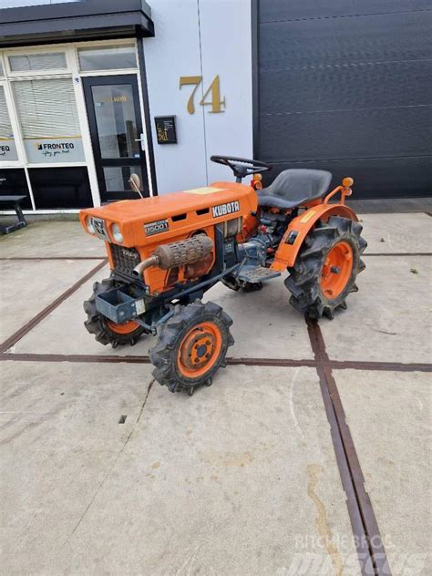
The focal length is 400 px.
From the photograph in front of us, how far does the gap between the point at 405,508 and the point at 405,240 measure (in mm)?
3928

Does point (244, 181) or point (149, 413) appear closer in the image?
point (149, 413)

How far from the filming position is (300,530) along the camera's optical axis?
150cm

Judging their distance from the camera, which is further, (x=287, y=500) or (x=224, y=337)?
(x=224, y=337)

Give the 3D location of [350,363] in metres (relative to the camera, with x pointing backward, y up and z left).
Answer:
(-2.47, -0.47, -0.84)

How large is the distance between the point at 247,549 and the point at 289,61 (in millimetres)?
6301

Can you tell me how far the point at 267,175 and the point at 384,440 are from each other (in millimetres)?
5156

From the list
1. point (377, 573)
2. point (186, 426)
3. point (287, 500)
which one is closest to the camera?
point (377, 573)

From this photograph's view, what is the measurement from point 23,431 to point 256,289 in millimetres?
2220

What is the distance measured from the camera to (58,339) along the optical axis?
117 inches

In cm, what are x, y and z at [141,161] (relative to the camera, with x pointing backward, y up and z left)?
(-649, 206, 121)

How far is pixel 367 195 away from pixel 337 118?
1308 mm

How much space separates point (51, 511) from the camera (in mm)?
1639

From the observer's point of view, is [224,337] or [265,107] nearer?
[224,337]

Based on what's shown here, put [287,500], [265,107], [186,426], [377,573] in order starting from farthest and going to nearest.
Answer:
1. [265,107]
2. [186,426]
3. [287,500]
4. [377,573]

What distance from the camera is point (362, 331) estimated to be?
112 inches

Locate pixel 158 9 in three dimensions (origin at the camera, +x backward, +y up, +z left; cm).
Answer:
(-559, 392, 82)

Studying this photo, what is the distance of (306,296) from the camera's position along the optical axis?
284 centimetres

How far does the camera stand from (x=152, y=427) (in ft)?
6.72

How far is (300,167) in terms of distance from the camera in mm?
6281

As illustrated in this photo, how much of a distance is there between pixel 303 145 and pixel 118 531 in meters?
5.97

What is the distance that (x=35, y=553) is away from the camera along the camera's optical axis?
1480 mm

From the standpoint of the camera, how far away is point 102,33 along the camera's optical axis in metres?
5.54
